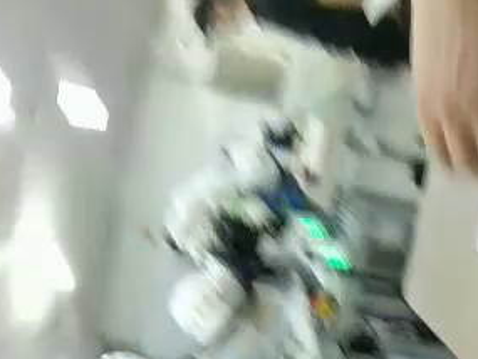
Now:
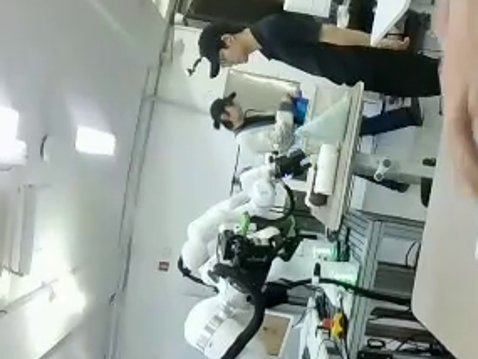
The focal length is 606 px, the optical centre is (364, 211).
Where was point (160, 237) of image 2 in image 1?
[145, 207]
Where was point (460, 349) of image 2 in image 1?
[456, 345]
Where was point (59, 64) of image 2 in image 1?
[50, 32]
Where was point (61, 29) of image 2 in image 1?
out of view
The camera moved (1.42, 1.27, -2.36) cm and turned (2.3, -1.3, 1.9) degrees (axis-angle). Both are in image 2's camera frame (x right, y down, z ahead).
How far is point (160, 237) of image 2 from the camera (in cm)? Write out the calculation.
In image 1: (145, 207)
Lens distortion: too large to triangulate
Estimated depth ≈ 520.2 cm
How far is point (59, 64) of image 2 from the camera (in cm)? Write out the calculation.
In image 1: (50, 32)
Lens distortion: too large to triangulate
Estimated depth ≈ 314.8 cm
